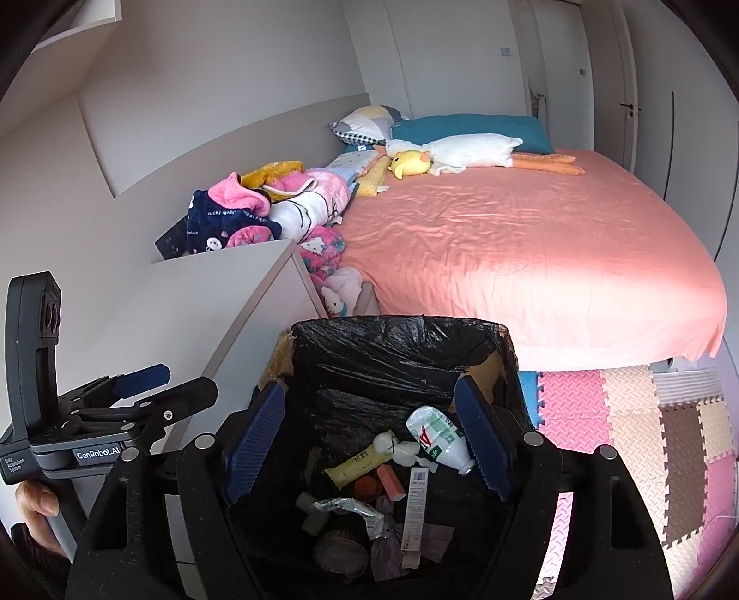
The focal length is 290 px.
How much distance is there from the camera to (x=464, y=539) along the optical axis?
294 millimetres

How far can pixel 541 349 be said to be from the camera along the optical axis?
0.791 meters

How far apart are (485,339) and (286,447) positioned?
33.4cm

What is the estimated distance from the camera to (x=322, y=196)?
90.0 cm

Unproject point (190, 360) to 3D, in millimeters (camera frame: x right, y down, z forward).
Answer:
(-212, 58, 285)

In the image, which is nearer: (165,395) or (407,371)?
(165,395)

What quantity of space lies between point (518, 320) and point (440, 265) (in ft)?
0.941

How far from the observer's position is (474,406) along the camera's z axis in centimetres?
9.8

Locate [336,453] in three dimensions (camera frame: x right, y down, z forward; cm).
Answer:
(-5.6, 25.0, 45.2)

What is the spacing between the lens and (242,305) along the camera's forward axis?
0.336 meters

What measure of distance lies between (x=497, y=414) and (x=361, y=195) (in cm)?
125.2

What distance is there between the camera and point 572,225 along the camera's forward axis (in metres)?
0.763

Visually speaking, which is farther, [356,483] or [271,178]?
[271,178]

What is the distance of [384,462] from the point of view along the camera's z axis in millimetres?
428

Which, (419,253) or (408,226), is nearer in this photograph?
(419,253)

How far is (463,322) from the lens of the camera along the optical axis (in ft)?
1.124

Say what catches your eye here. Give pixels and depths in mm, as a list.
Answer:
- black bag (397, 342): 387 mm
- long pink box (391, 483): 387 mm
- yellow tube (356, 464): 423 mm
- green label (439, 439): 405 mm
- can (340, 552): 282 mm
- pink sheet (531, 245): 745 mm

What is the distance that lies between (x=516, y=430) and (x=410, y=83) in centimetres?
293.5
